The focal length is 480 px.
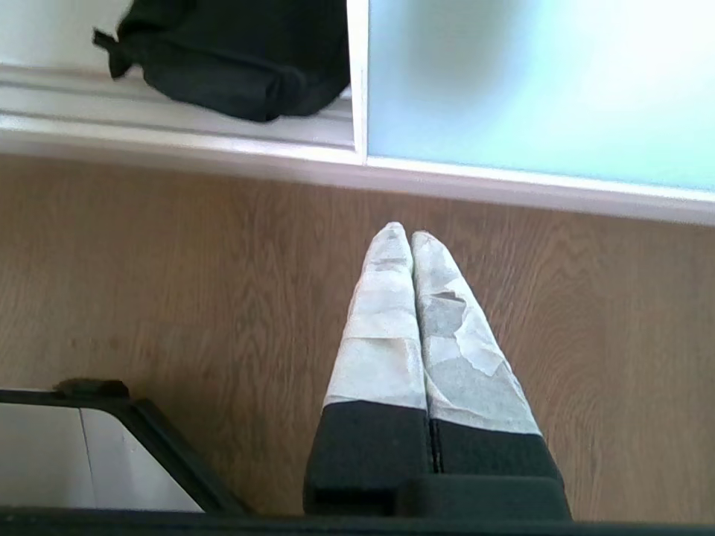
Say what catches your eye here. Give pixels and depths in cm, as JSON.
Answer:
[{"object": "black bag", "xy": [242, 51], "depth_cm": 50.5}, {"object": "frosted panel", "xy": [591, 90], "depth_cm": 39.8}, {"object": "floor", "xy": [108, 283], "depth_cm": 65.3}]

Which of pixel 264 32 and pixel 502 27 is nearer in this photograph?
pixel 502 27

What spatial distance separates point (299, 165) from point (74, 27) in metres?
0.352

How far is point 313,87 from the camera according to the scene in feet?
1.700

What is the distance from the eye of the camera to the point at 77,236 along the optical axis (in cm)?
66.4

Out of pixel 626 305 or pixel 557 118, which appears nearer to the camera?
pixel 557 118

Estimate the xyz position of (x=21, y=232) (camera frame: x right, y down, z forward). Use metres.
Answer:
(-0.469, -0.049, 0.666)

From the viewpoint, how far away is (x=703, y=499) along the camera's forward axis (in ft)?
1.929

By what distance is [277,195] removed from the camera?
0.669 metres

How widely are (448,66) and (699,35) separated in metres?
0.174

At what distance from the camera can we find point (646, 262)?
0.647m

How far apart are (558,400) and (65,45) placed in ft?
2.616

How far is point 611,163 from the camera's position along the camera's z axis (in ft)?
1.740

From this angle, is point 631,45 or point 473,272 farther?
point 473,272

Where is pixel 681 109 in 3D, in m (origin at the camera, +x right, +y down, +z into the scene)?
(0.284, -0.139, 0.412)

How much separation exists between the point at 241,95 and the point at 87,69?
259 millimetres

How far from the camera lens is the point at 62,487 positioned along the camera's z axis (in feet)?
1.262

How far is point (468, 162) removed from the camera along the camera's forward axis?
0.567m
